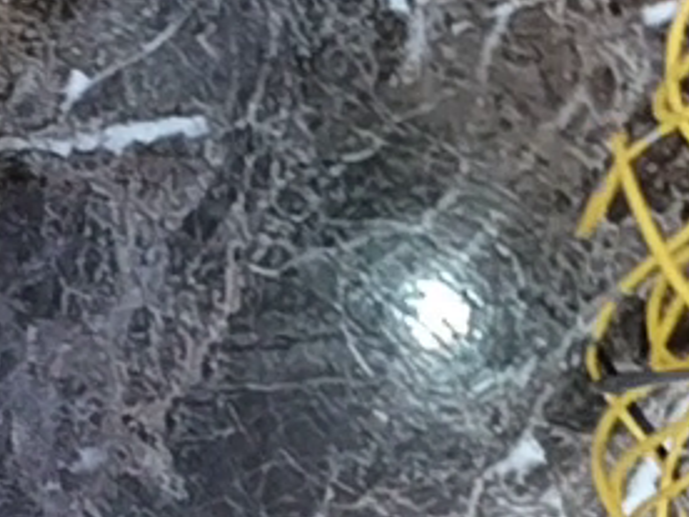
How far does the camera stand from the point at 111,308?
21.5cm

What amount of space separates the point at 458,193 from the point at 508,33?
0.110 feet

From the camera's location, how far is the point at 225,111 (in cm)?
19.1

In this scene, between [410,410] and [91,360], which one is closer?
[410,410]

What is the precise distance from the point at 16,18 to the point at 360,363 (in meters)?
0.129

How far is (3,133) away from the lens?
222mm

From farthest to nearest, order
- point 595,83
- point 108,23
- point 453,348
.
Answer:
point 108,23, point 453,348, point 595,83

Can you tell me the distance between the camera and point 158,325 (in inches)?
8.21

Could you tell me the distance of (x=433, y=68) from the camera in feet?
0.554

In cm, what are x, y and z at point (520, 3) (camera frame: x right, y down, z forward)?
(3.4, -5.0, 15.9)

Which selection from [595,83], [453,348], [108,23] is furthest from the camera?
[108,23]

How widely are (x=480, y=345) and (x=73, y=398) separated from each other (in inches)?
4.58

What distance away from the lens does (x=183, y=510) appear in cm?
21.7

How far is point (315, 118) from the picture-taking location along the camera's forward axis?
182 mm

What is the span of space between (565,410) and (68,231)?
13.2cm

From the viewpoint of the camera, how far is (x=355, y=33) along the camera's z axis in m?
0.175

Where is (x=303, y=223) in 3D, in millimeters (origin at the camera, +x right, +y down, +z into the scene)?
(-9, -8, 187)

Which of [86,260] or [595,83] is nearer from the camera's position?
[595,83]

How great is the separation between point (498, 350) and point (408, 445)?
0.101 feet

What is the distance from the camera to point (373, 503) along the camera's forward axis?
0.630ft

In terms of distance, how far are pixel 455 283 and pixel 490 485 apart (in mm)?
45

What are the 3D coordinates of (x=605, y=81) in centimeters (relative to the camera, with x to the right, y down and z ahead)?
(4.9, -3.4, 15.5)

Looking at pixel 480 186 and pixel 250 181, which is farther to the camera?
pixel 250 181
